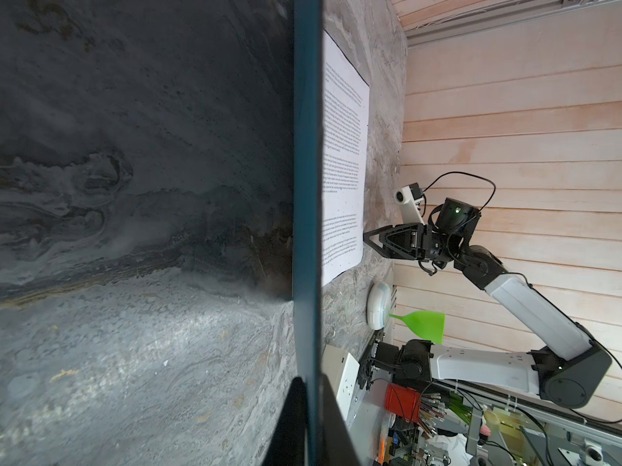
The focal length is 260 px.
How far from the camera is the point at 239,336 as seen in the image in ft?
0.773

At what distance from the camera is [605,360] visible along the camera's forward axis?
44.6 centimetres

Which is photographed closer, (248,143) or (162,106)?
(162,106)

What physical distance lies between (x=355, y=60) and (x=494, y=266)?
0.435 meters

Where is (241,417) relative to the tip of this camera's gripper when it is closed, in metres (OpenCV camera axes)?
(-0.066, 0.115, 0.158)

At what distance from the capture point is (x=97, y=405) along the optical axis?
0.461 feet

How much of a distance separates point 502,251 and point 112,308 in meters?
0.941

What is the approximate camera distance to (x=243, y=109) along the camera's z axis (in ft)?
0.705

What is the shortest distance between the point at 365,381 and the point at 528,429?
660 millimetres

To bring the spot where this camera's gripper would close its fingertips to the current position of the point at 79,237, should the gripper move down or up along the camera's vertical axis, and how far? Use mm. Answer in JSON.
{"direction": "up", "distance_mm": 51}

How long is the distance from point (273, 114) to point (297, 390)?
0.750 ft

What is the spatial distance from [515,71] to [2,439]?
1.004 meters

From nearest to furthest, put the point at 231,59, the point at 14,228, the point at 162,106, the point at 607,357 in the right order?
the point at 14,228 → the point at 162,106 → the point at 231,59 → the point at 607,357

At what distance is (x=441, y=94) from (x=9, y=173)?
2.985 ft

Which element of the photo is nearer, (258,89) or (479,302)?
(258,89)

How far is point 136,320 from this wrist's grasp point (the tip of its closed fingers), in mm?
121

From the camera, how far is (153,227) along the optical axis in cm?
15.9

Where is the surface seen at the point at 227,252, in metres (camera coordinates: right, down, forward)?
(-0.069, 0.016, 0.214)

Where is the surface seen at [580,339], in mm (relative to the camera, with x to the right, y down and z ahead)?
(488, 180, 470)

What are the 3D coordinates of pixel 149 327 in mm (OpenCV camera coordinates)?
(-102, 56, 162)

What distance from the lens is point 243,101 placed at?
0.214 meters

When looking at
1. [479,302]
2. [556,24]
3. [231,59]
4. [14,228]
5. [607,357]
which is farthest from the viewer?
[479,302]

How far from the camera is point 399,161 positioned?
0.786 m

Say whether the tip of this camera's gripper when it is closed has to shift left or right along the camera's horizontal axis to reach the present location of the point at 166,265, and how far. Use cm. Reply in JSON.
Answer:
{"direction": "left", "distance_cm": 9.2}

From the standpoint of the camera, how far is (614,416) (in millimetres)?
732

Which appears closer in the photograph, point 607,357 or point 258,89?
point 258,89

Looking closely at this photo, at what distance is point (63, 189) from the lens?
0.121 metres
